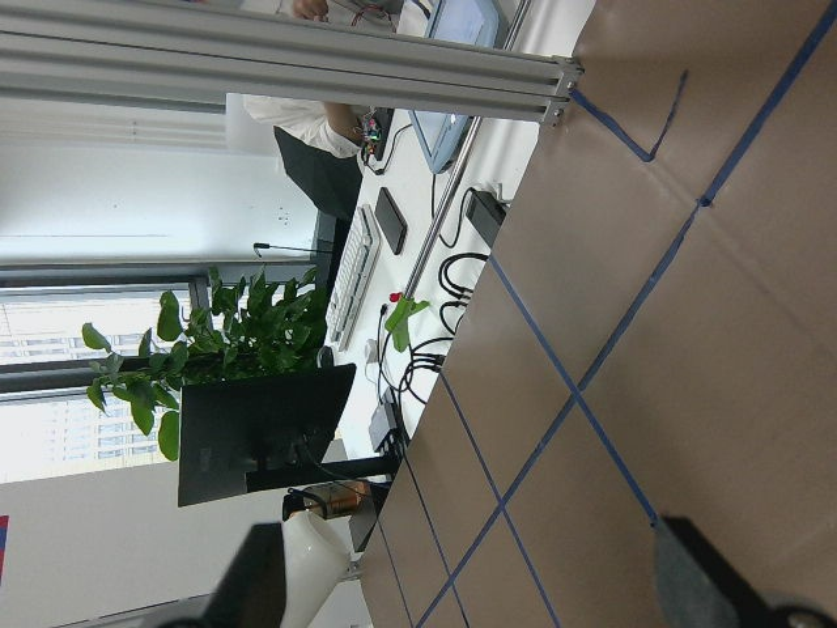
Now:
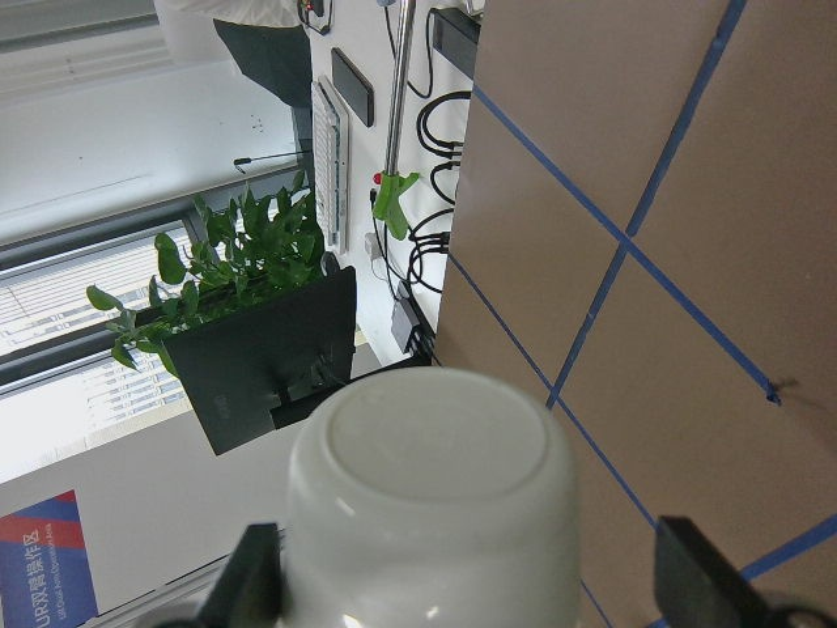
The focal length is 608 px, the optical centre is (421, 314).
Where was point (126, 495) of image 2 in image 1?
[59, 533]
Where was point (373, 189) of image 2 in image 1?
[385, 304]
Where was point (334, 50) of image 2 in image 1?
[382, 188]
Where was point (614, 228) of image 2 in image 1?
[569, 381]
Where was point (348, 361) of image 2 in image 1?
[324, 447]
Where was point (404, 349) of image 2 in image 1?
[376, 448]
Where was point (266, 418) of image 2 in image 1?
[240, 479]
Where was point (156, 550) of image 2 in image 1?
[72, 597]
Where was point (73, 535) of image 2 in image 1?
out of view
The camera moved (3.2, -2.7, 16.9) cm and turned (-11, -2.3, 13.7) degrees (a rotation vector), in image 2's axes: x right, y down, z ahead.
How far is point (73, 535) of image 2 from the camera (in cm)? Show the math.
Match in image 1: out of view, so can't triangulate
Depth ≈ 224.8 cm
